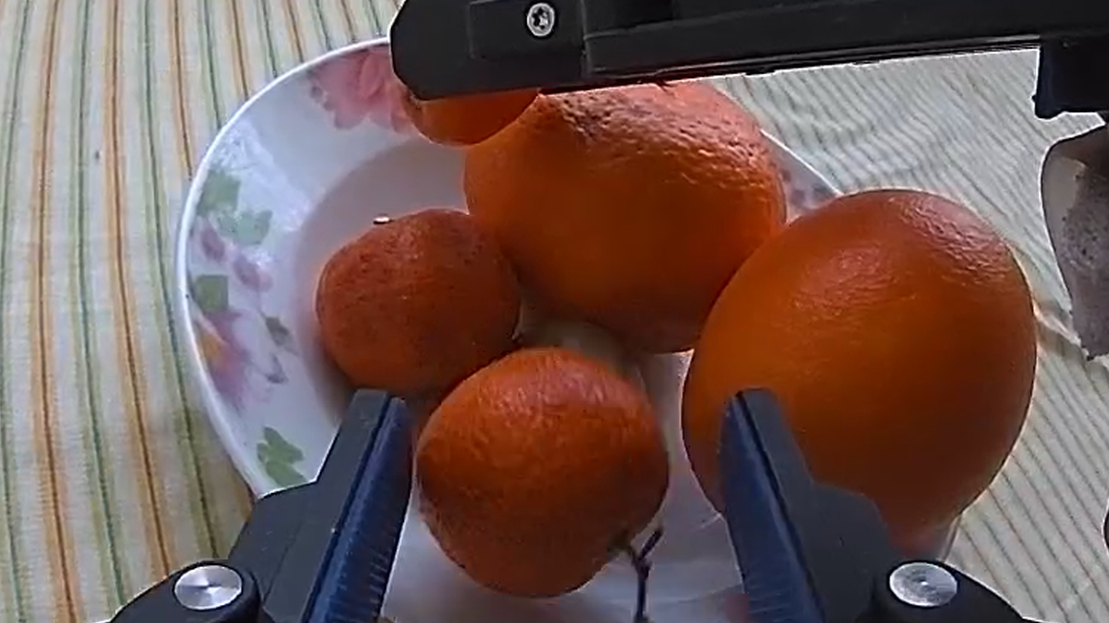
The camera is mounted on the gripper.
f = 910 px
Find which of the white floral plate and the stemmed mandarin lies farther from the camera. My answer is the white floral plate.
Ignore everything else; how wide is the stemmed mandarin? Roughly is fine. It's about 40 mm across.
